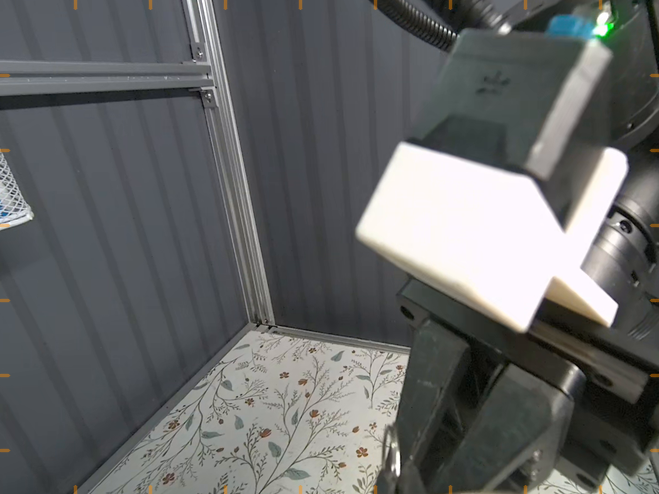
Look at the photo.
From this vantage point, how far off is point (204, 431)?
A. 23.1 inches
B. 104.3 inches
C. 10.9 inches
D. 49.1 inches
A
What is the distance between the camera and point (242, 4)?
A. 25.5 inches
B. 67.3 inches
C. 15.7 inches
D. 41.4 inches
A
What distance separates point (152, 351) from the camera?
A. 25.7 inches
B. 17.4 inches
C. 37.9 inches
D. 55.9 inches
A
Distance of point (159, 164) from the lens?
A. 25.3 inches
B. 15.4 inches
A
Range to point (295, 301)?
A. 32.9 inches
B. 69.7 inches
A
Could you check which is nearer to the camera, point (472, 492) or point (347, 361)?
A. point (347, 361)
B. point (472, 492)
B
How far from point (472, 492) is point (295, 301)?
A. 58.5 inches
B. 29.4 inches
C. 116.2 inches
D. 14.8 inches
B
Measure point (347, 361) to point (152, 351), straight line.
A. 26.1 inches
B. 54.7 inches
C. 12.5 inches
C
